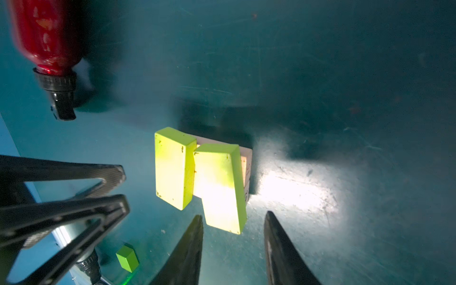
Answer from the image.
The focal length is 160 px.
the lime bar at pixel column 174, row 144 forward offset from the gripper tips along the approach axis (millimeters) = 38
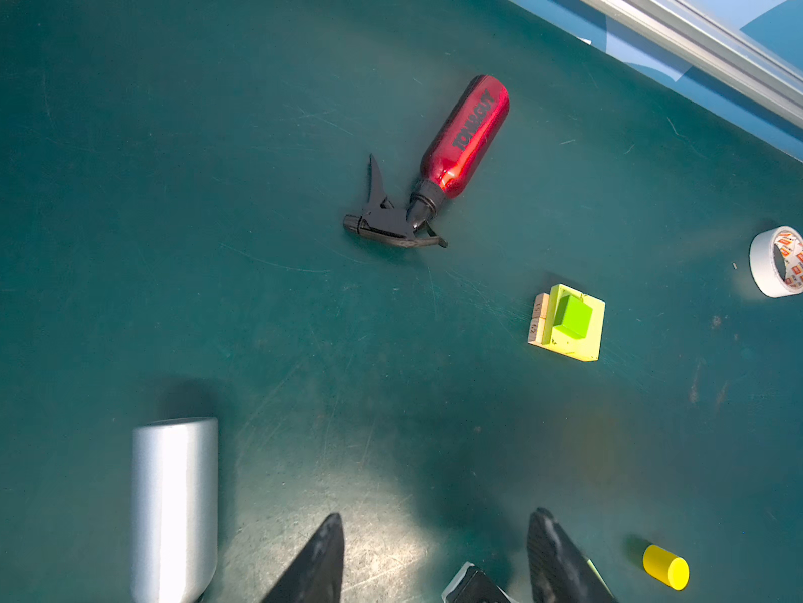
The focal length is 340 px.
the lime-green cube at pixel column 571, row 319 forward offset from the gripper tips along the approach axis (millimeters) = 235
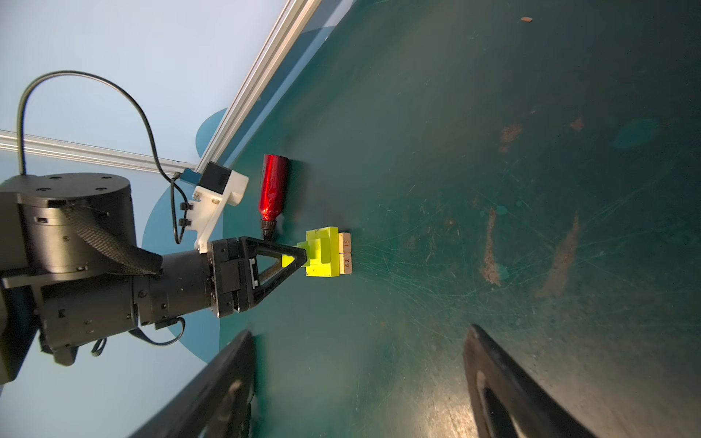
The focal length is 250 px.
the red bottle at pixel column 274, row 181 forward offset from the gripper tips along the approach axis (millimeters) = 371
